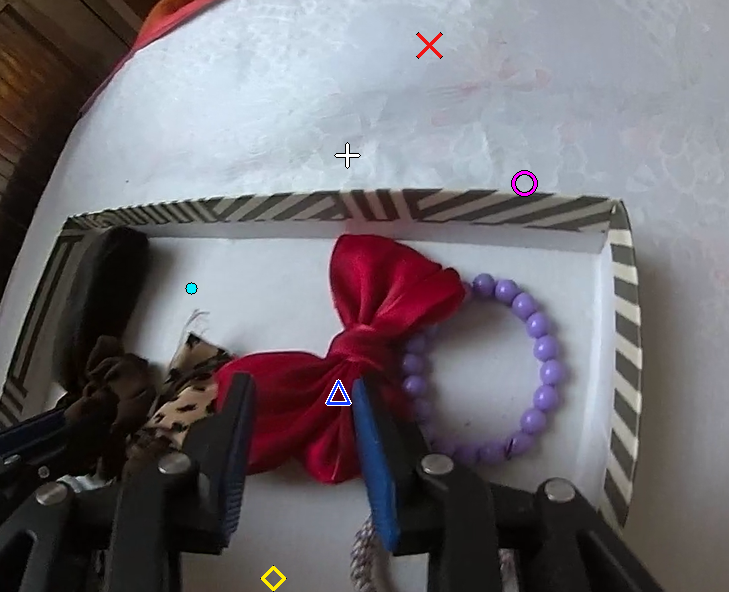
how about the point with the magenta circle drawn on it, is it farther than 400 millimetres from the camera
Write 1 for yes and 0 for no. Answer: 0
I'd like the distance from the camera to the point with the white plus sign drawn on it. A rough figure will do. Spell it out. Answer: Two hundred one millimetres.
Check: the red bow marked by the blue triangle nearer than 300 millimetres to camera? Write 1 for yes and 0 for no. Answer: 1
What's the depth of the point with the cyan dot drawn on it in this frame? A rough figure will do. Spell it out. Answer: Two hundred ten millimetres.
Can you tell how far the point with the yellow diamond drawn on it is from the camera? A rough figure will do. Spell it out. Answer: One hundred thirty-eight millimetres.
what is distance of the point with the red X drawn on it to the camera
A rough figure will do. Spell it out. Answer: One hundred eighty-one millimetres.
